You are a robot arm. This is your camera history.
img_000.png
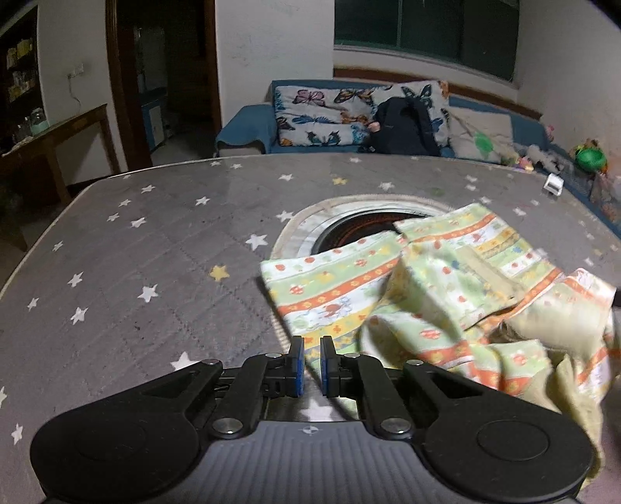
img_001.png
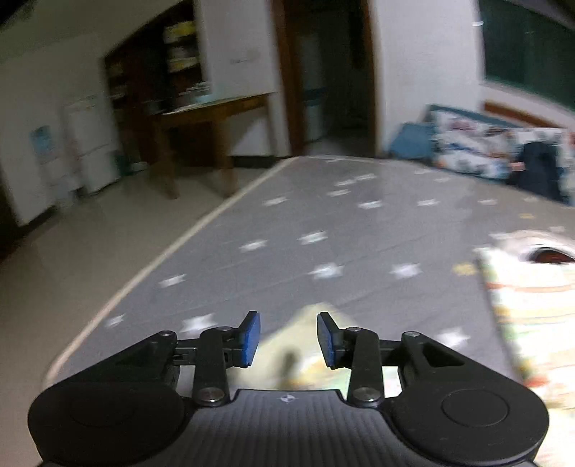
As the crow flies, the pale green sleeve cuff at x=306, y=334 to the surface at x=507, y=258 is 0.28 meters.
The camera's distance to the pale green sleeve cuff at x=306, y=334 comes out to 0.22 meters.
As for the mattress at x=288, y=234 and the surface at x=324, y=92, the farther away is the surface at x=324, y=92.
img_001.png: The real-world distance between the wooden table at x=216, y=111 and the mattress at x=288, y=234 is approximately 1.66 meters.
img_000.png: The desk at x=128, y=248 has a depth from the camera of 0.32 meters.
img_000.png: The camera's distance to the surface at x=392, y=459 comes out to 0.05 meters.
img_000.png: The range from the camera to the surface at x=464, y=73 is 1.86 meters.
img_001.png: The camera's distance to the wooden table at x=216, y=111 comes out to 1.61 meters.
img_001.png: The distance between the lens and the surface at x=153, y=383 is 0.06 meters.
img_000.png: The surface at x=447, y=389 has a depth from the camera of 0.08 meters.
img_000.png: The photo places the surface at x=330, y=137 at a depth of 1.49 meters.
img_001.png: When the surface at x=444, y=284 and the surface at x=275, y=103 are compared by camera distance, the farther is the surface at x=275, y=103.
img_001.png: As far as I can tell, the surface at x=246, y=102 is 1.86 meters from the camera.
